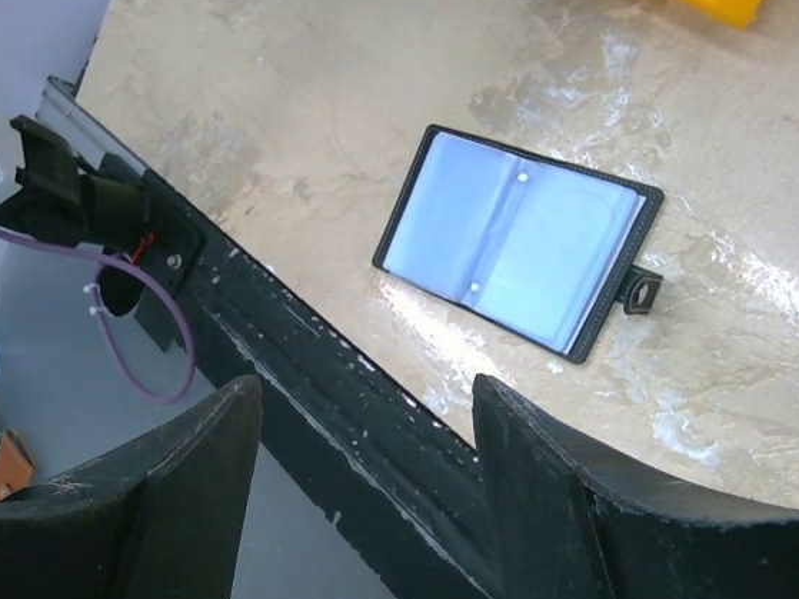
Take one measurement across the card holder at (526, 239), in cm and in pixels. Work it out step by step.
Actual size ≈ 10.0 cm
Opposite edges: (495, 322), (562, 162)
Apparent size = √((562 − 495)² + (322 − 162)²) = 173 px
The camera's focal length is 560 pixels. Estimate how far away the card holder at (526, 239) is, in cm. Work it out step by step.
Depth = focal length × actual size / apparent size = 560 × 10.0 / 173 = 32.4 cm
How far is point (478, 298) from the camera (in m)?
0.348
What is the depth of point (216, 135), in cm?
51.2
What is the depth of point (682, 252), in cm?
28.9
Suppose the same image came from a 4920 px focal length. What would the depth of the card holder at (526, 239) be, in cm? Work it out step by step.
Depth = focal length × actual size / apparent size = 4920 × 10.0 / 173 = 284.4 cm
